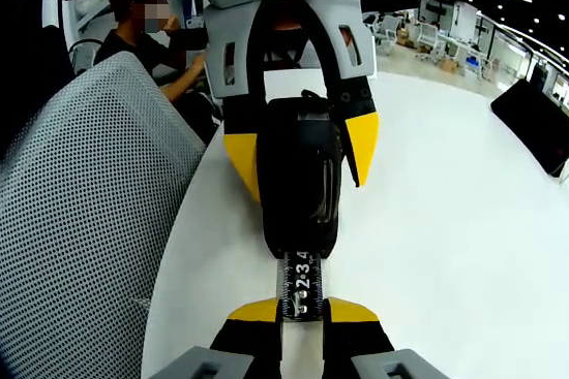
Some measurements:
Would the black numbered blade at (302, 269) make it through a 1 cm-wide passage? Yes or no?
No.

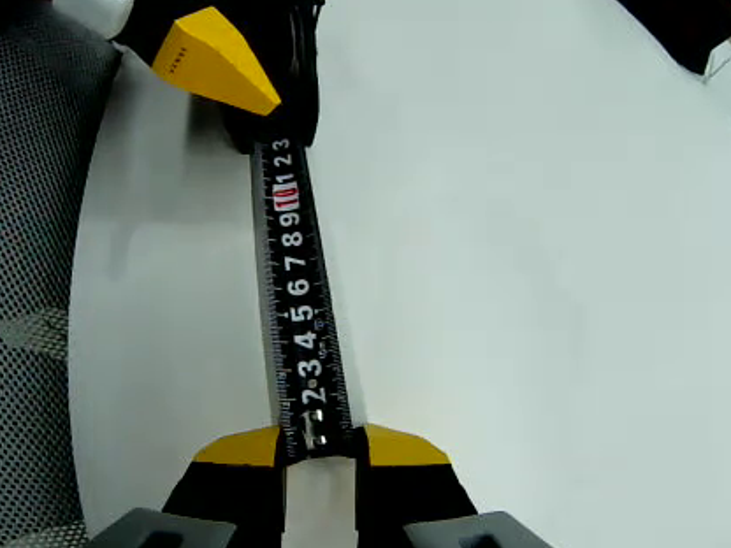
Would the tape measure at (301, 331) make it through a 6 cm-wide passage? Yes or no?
Yes.

